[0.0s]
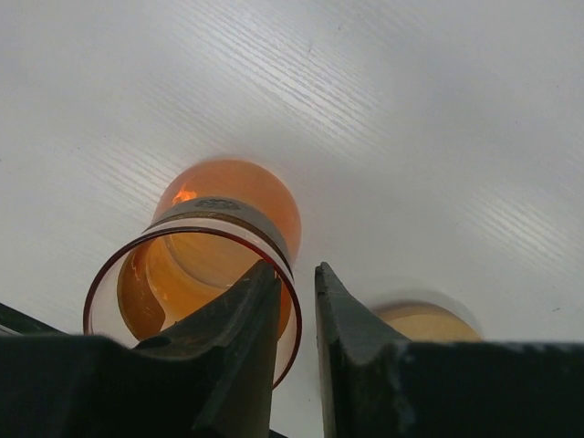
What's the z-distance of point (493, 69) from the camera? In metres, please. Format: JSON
{"result_m": 0.243}

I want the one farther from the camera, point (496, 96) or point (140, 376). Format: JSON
{"result": "point (496, 96)"}

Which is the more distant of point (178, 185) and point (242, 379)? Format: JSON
{"result": "point (178, 185)"}

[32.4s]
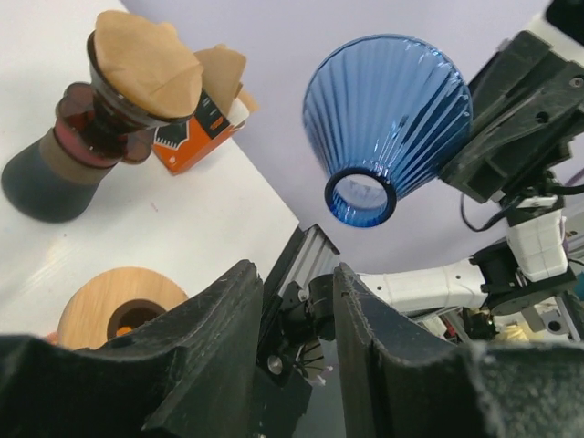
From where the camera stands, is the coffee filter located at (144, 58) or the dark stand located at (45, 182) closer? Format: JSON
{"result": "coffee filter"}

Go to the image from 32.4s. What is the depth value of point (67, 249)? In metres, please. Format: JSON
{"result_m": 0.454}

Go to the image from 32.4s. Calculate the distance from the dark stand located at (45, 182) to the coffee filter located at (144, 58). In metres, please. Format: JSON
{"result_m": 0.169}

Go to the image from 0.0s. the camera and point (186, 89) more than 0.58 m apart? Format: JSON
{"result": false}

